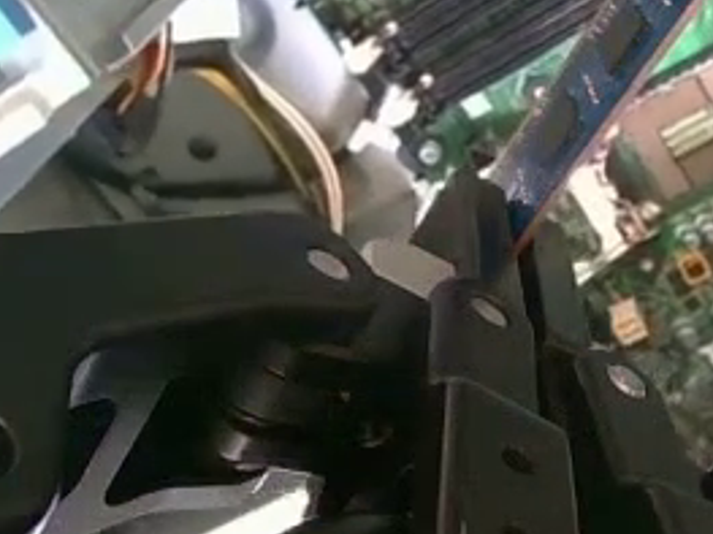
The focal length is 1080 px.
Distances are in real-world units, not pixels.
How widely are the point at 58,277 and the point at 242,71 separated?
28.0 cm

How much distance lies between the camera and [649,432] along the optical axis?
0.364 feet

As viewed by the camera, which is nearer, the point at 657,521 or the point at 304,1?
the point at 657,521

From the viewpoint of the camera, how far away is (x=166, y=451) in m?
0.105

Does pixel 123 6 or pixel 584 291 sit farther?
pixel 584 291

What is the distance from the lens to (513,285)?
13.4cm

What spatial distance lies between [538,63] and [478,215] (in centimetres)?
21.5

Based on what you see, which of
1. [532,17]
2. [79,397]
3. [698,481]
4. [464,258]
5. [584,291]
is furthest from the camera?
[584,291]

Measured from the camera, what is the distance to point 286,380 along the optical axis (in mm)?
106

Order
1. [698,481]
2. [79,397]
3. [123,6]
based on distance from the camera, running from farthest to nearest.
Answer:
1. [123,6]
2. [698,481]
3. [79,397]

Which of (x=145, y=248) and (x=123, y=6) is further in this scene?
(x=123, y=6)

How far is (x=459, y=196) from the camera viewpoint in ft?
0.494

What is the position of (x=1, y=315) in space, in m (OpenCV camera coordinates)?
(-0.027, 0.004, 0.083)

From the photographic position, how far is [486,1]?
332 millimetres

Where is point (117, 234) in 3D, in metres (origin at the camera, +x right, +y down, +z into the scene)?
(-0.021, -0.003, 0.099)

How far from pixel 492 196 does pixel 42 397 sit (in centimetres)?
8.7

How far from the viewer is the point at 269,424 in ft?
0.351

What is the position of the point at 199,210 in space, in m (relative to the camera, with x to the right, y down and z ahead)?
(-0.056, -0.021, 0.398)

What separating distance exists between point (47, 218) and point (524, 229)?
0.252 m

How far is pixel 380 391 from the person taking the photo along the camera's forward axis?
111 mm

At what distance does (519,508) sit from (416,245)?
0.068 meters

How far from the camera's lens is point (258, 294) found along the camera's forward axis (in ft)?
0.330

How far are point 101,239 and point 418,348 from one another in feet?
0.117
